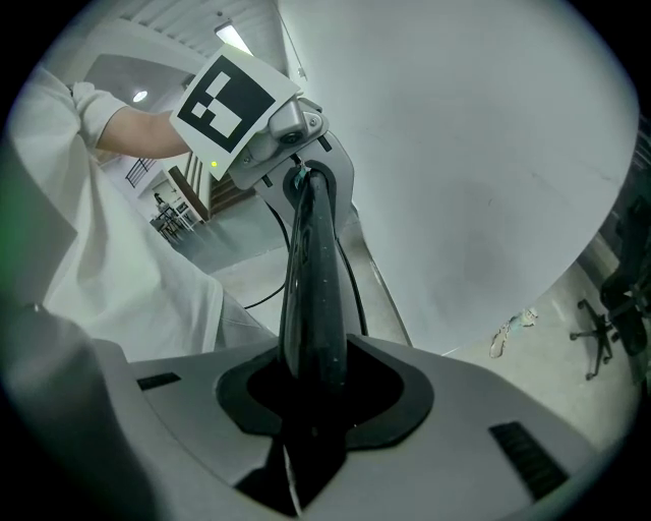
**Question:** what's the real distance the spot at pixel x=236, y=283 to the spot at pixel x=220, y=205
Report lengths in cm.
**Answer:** 224.1 cm.

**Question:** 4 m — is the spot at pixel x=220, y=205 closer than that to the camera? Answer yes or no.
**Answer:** Yes.

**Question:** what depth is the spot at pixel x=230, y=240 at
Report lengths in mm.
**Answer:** 1710 mm.

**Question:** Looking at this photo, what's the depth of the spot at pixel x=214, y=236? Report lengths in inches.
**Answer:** 78.7 in.

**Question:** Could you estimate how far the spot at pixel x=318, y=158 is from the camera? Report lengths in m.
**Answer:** 0.125 m.

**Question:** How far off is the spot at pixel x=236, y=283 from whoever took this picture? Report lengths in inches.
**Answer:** 59.2 in.

